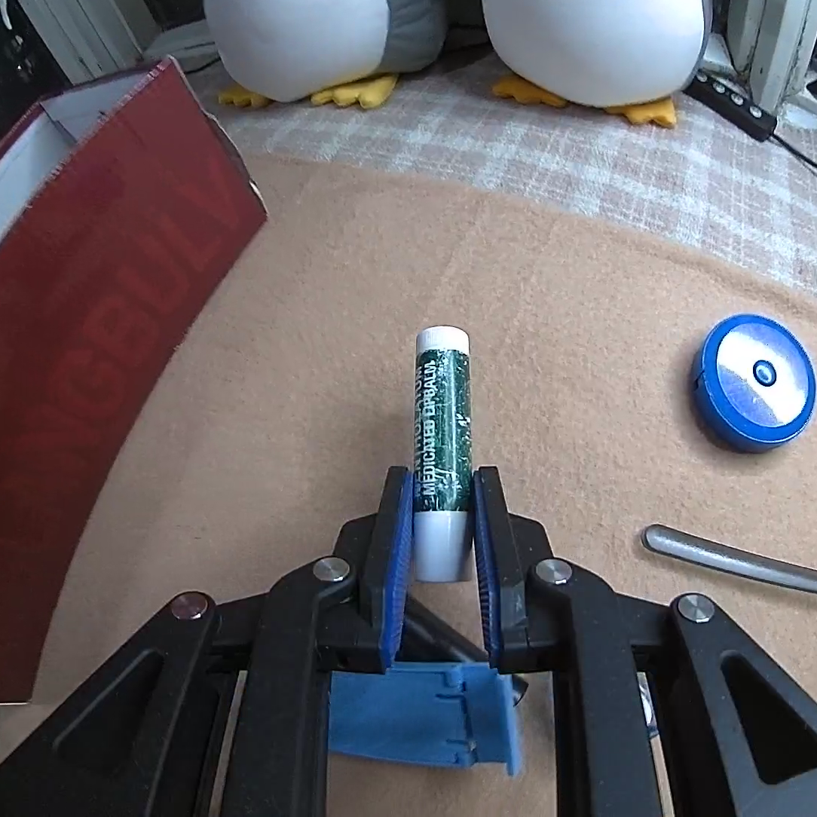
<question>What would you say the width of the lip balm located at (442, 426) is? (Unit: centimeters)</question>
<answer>1.5 cm</answer>
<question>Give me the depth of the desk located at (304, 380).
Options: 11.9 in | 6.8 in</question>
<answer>6.8 in</answer>
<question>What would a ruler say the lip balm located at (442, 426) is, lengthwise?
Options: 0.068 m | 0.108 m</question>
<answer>0.068 m</answer>
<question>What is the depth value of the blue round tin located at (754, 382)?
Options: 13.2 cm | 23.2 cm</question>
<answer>13.2 cm</answer>
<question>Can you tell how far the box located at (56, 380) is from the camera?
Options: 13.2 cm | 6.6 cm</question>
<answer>13.2 cm</answer>
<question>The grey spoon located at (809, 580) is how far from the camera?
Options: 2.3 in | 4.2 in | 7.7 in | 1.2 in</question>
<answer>4.2 in</answer>
